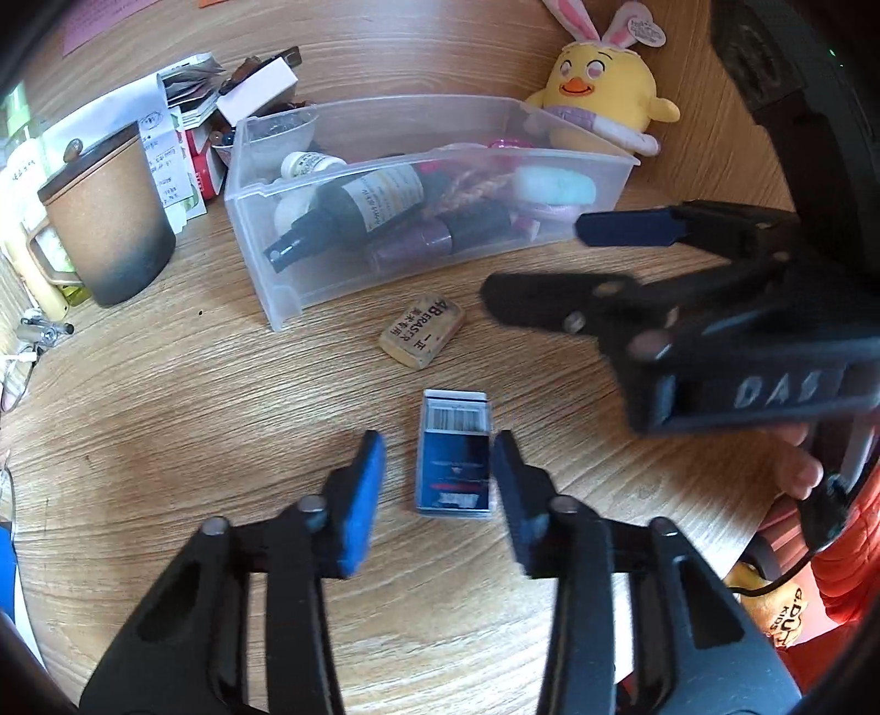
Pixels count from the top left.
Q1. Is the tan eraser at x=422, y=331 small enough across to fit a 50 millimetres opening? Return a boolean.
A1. true

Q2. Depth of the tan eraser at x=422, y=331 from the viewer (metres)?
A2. 0.154

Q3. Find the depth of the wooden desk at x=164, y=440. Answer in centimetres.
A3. 11.7

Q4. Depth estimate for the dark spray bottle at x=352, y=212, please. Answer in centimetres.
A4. 13.5

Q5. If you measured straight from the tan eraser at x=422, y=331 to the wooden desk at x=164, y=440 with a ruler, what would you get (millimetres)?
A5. 138

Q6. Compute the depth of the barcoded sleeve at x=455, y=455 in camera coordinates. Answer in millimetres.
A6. 119

